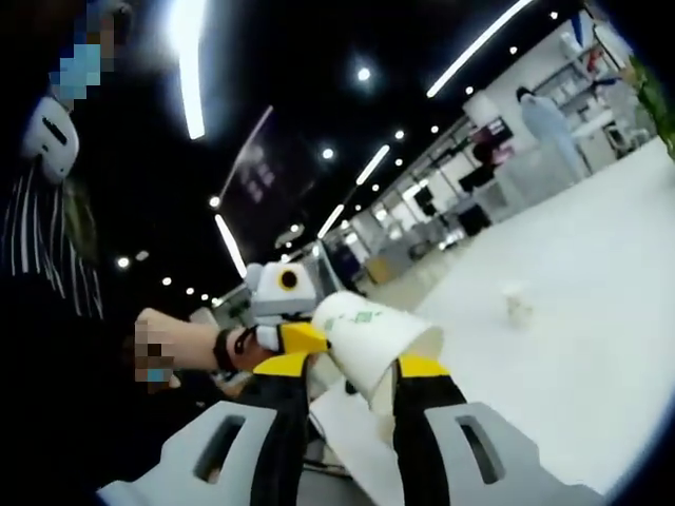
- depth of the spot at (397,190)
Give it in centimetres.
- 551.0 centimetres.
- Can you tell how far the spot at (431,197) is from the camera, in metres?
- 4.533 metres.
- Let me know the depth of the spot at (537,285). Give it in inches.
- 14.6 inches.
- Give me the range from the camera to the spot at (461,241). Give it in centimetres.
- 456.6 centimetres.
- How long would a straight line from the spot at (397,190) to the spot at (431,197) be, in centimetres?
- 120.5 centimetres.
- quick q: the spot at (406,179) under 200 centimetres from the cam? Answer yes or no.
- No.
